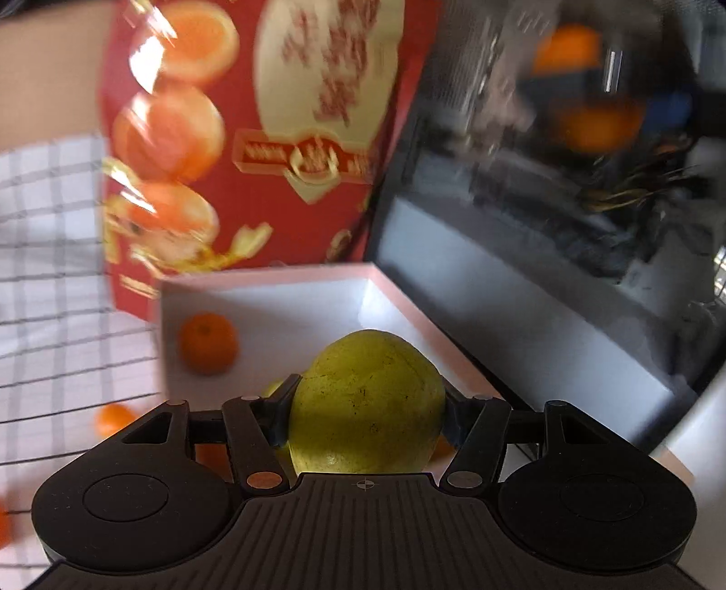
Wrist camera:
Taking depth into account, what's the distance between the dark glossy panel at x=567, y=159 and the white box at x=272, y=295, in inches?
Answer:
Somewhere around 10.7in.
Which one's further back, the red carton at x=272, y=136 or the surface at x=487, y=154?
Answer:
I'd go with the surface at x=487, y=154.
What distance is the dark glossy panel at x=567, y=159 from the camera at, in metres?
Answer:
Roughly 0.223m from the viewpoint.
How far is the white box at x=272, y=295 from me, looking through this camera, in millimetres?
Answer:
Depth: 277mm.
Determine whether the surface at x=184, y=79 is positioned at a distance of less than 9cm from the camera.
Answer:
nope
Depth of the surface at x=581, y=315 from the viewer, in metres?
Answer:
Estimated at 0.204m.
